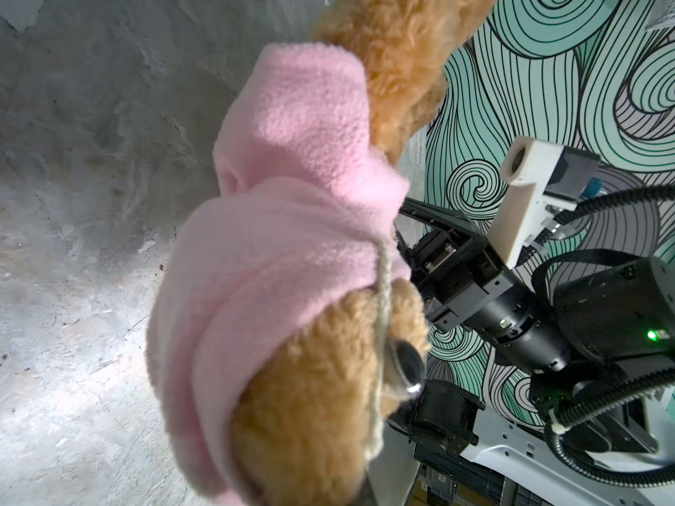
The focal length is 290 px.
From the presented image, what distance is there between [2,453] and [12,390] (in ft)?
0.09

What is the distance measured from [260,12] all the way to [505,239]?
0.25 metres

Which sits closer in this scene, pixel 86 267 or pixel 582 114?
pixel 86 267

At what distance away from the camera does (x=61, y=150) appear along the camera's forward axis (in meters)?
0.13

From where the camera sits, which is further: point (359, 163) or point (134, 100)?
point (134, 100)

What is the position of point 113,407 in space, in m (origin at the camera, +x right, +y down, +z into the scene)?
(-0.137, 0.088, 0.165)

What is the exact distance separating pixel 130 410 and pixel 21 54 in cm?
18.5

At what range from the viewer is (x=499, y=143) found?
1.932ft

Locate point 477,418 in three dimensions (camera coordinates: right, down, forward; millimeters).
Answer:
(187, 209, 403)

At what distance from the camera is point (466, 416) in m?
0.40

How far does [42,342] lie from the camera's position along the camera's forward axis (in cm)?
13.5

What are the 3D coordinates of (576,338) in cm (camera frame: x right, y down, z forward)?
(17.5, 5.9, 22.7)

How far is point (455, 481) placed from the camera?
41.6 centimetres

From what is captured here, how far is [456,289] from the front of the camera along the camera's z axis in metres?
0.22

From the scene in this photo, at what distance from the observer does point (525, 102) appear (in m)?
0.55

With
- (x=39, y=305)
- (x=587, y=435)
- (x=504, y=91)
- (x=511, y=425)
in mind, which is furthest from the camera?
(x=504, y=91)

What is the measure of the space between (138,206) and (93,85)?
60 millimetres

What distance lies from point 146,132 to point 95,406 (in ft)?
0.50

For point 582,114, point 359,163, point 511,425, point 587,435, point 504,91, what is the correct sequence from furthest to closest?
point 504,91, point 582,114, point 511,425, point 587,435, point 359,163

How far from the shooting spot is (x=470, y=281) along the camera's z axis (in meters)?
0.22

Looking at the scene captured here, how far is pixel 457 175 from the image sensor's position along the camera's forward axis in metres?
0.64

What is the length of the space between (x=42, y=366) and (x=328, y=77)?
187mm
